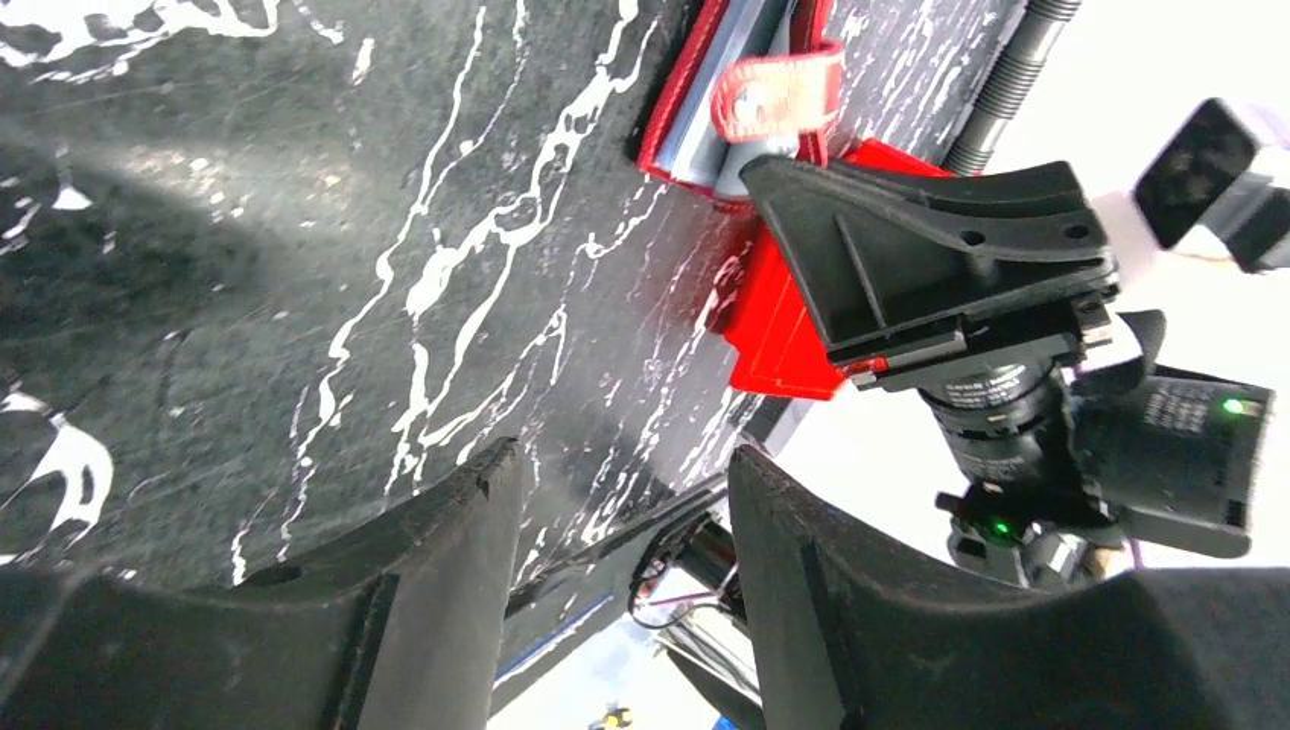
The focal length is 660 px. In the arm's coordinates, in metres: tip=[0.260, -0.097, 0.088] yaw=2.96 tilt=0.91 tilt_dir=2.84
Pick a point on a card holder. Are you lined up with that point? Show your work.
Card holder: pixel (776, 92)
Where the gripper would land if lowered vertically: (405, 294)
Offset right in the image ≈ 0.112 m
Offset up in the image ≈ 0.021 m
Image right, in the arm's axes = (cos(yaw), sin(yaw)) = (cos(2.96), sin(2.96)) = (-0.984, 0.181)
Image up, in the arm's axes = (-sin(yaw), cos(yaw)) = (-0.181, -0.984)
Move = offset right × image right + offset up × image up = 0.112 × (-0.984, 0.181) + 0.021 × (-0.181, -0.984) = (-0.114, 0.000) m
New position = tip + move = (0.260, -0.097) + (-0.114, 0.000) = (0.146, -0.097) m
Length of the move = √((-0.114)² + 0.000²) = 0.114 m
Lined up (within 0.02 m)? 0.114 ≥ 0.02, so no
